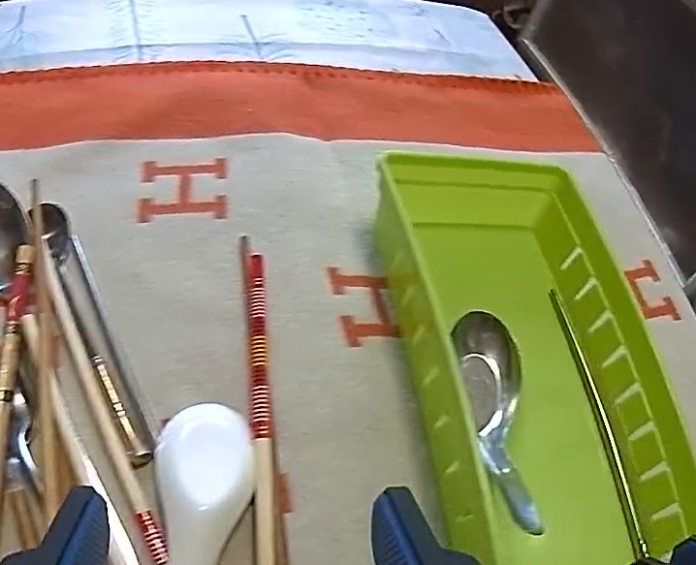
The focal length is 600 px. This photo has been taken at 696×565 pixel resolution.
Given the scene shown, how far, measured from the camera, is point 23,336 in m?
0.210

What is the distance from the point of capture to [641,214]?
1.190 feet

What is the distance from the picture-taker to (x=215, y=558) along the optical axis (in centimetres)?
18.3

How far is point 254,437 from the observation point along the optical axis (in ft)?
0.710

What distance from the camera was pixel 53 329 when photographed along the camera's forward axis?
223 mm

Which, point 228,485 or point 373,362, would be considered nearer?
point 228,485

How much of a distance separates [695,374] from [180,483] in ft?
0.918

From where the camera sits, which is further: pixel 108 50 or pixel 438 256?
pixel 108 50

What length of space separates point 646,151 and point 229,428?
719 millimetres

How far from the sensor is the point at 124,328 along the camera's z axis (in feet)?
0.781

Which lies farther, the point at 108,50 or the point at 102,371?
the point at 108,50

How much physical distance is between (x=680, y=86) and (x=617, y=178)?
408mm

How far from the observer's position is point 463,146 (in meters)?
0.368

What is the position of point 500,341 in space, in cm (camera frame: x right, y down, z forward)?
(7.0, 2.6, 26.6)

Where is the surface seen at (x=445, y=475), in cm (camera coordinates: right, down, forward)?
(4.0, 7.4, 22.4)

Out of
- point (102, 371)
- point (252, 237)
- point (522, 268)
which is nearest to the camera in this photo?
point (102, 371)

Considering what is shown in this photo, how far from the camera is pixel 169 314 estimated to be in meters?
0.247

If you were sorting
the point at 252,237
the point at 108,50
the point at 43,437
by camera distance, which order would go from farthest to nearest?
the point at 108,50 > the point at 252,237 > the point at 43,437

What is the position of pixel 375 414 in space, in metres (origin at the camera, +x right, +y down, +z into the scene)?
(0.012, 0.054, 0.243)

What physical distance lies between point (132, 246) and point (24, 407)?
9.3 cm

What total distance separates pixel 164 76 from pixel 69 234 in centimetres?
13.8

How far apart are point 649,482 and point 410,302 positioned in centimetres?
14.0

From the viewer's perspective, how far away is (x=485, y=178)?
299 mm
